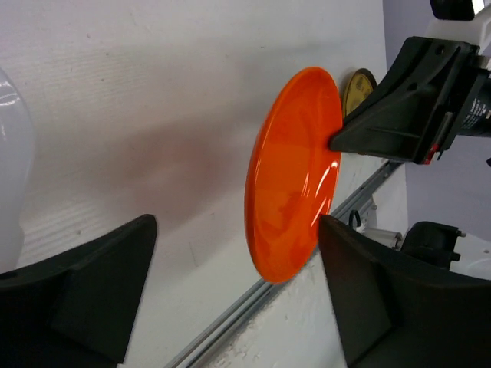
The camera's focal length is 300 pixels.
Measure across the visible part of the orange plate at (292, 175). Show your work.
Physical size: about 14.1 cm
Opposite edges: (270, 280), (315, 67)
Size in pixels = sqrt((315 - 270)^2 + (280 - 67)^2) = 218 px
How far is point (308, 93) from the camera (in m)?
0.212
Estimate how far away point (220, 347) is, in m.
0.340
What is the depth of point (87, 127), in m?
0.222
